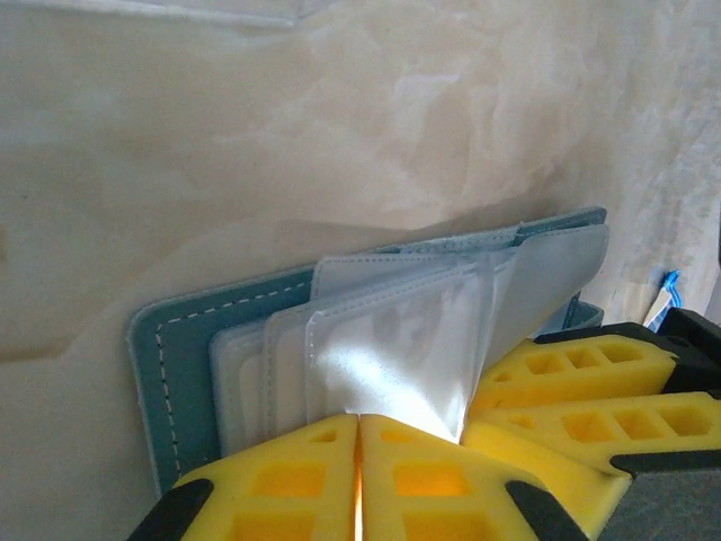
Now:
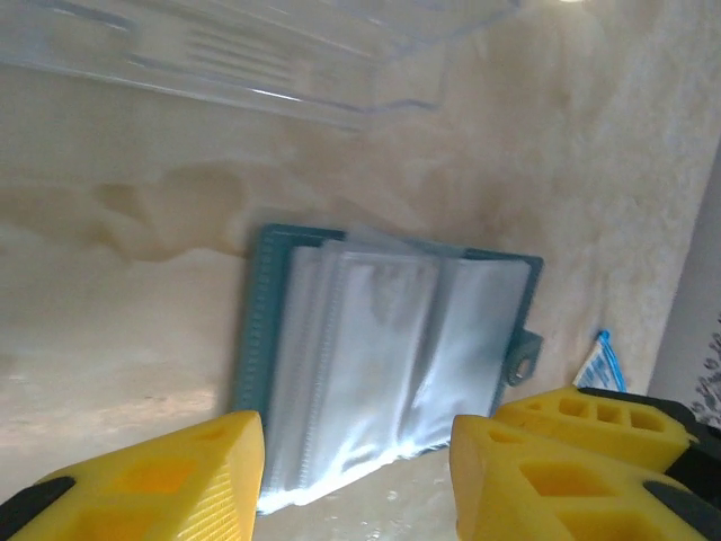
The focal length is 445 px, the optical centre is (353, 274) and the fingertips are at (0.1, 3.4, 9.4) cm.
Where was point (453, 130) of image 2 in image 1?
[471, 10]
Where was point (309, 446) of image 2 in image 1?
out of view
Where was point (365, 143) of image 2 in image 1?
[301, 56]
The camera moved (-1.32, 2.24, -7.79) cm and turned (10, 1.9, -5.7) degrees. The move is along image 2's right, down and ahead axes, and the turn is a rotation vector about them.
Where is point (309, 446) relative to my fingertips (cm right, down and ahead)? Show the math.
Match in image 1: out of view, so can't triangulate
Estimated depth ≈ 16.1 cm
Right of the camera = (x - centre x) * depth / focal length = (309 - 353) * 16.1 / 445 = -1.6 cm
Down from the camera = (y - centre y) * depth / focal length = (446 - 274) * 16.1 / 445 = 6.2 cm
From the fingertips = (right, down, depth) - fingertips = (-1.6, 6.2, 16.1) - (0.1, 3.4, 9.4) = (-1.7, 2.8, 6.7) cm
Between the fingers? no
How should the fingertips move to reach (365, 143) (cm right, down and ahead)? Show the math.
Match in image 1: (301, 56)
Lens distortion: small
Corrected for the turn = (301, 56) rotated by (-10, -1.9, 5.7) degrees = (307, 140)
Parallax in x = 307 - 365 = -58 px
Pixels from centre = 307 - 353 = -46 px
Depth = (focal length * move right - pixels from centre * move ahead) / parallax = (445 * (-1.32) - (-46) * (-7.79)) / (-58) = (-587.4 - 358.34) / (-58) = -945.74 / (-58) = 16.3 cm
Right of the camera = (x - centre x) * depth / focal length = (365 - 353) * 16.3 / 445 = 0.4 cm
Down from the camera = (y - centre y) * depth / focal length = (143 - 274) * 16.3 / 445 = -4.8 cm
From the fingertips = (right, down, depth) - fingertips = (0.4, -4.8, 16.3) - (0.1, 3.4, 9.4) = (0.3, -8.2, 6.9) cm
Between the fingers? no
